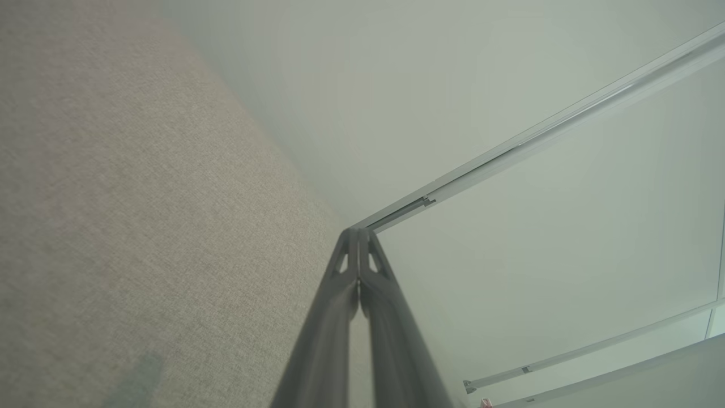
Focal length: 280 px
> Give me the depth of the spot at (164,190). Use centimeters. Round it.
19 cm
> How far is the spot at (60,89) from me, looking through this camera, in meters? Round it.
0.16 m
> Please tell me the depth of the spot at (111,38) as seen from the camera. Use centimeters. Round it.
22 cm
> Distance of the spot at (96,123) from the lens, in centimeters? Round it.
17 cm
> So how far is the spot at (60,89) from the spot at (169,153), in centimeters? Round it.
7 cm
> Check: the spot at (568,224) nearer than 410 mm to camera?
no
